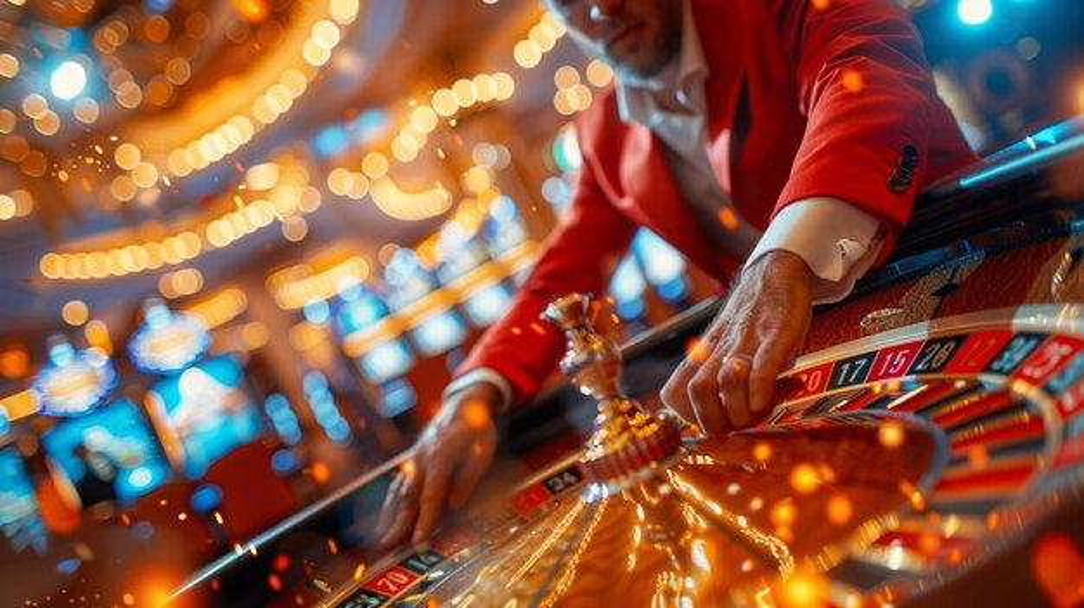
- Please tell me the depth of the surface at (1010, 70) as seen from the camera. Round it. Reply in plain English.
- About 1.4 m.
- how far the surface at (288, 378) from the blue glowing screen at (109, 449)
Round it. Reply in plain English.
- Just about 1.0 m.
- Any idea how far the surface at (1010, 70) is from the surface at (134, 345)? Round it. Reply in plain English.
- I get 4.5 m.
